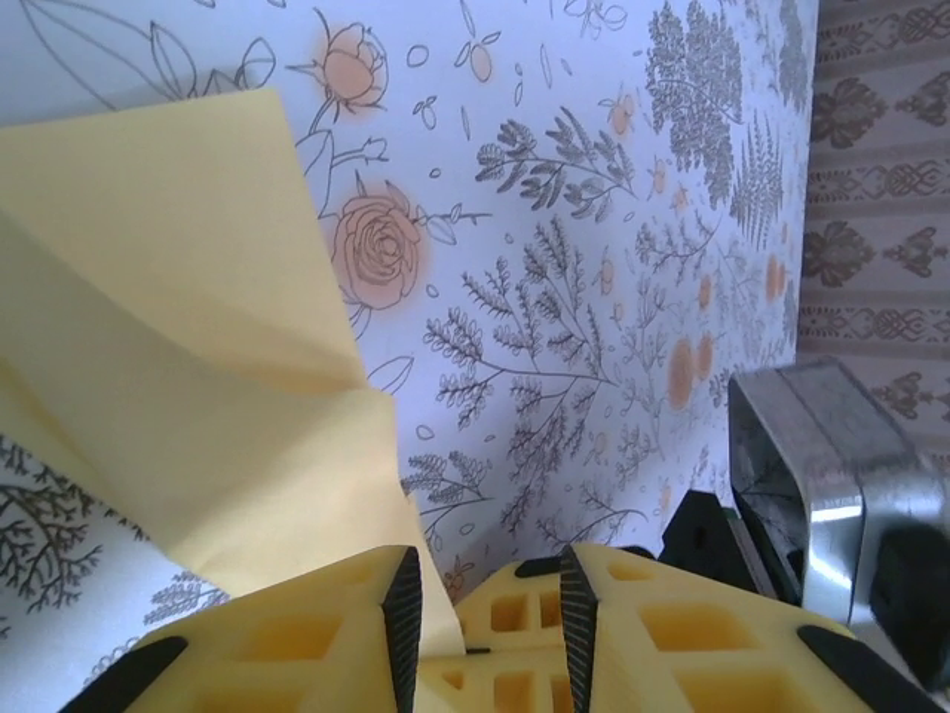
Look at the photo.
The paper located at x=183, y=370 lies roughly 6 centimetres from the fingertips.
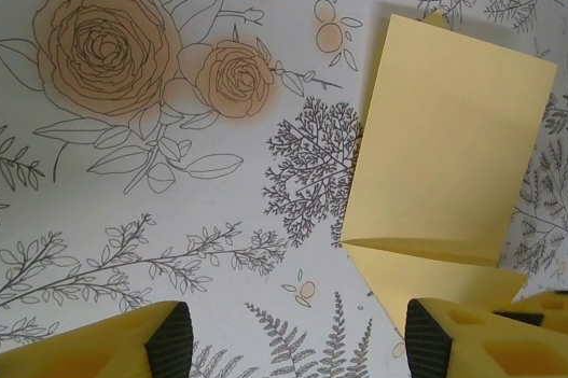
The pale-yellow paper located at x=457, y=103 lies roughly 13 centimetres from the fingertips.
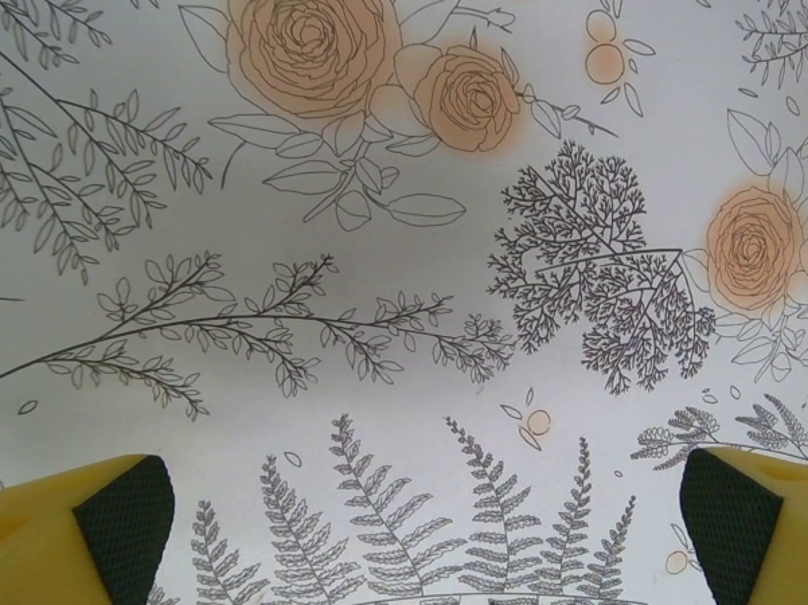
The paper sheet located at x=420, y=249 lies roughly 6 centimetres from the fingertips.
